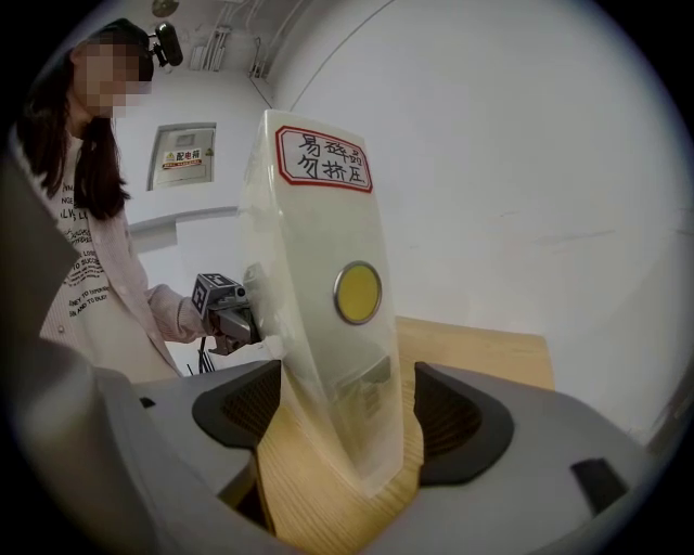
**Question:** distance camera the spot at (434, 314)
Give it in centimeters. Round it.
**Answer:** ~52 centimeters

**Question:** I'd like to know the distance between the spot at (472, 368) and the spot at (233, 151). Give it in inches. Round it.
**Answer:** ~61 inches

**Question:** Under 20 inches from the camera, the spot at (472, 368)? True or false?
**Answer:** true

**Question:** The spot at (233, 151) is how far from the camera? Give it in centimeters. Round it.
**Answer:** ~78 centimeters

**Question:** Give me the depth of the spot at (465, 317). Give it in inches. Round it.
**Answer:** ~17 inches

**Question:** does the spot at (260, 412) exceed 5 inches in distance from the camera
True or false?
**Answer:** false

